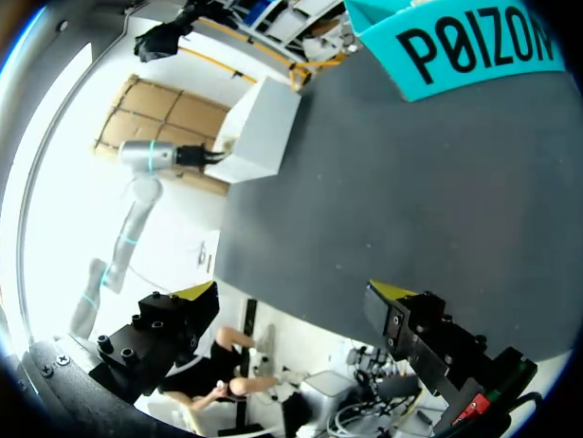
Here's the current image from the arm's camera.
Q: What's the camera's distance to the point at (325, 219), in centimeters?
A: approximately 36.4 centimeters
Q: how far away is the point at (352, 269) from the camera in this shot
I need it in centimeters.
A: approximately 29.1 centimeters
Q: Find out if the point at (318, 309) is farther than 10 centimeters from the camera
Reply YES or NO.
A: YES
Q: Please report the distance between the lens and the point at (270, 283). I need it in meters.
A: approximately 0.449 meters
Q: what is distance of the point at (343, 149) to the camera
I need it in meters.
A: approximately 0.371 meters
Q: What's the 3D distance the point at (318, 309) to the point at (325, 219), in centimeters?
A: approximately 16.2 centimeters
